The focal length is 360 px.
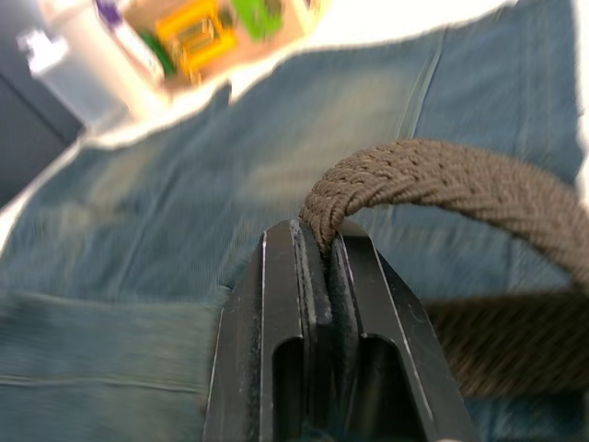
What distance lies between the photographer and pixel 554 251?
0.214 feet

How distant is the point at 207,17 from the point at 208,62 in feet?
0.196

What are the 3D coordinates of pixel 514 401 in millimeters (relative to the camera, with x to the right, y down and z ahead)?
(70, 58, 112)

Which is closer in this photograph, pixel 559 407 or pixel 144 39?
pixel 559 407

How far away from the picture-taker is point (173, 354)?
18.3 cm

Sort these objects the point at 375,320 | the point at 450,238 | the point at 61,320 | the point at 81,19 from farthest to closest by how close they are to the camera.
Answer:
the point at 81,19
the point at 61,320
the point at 450,238
the point at 375,320

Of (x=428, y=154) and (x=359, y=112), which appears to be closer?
(x=428, y=154)

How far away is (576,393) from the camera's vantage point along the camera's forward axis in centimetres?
10.7

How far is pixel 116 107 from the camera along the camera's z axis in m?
0.606

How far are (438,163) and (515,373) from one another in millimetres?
82

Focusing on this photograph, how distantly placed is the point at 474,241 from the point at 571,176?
4.4 centimetres

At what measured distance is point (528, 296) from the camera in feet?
0.357

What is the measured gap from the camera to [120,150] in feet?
1.527

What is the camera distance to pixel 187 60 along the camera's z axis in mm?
516

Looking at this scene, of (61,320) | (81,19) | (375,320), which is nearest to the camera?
(375,320)

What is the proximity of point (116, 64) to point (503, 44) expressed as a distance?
48.2 cm

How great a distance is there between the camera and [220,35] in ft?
1.578

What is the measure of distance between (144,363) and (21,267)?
9.65 inches

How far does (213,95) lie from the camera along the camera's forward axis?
1.559ft

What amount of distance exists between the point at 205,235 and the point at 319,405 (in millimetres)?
195

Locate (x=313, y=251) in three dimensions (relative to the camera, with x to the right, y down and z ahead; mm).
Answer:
(4, 7, 74)

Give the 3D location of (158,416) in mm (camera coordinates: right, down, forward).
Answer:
(-61, 90, 161)
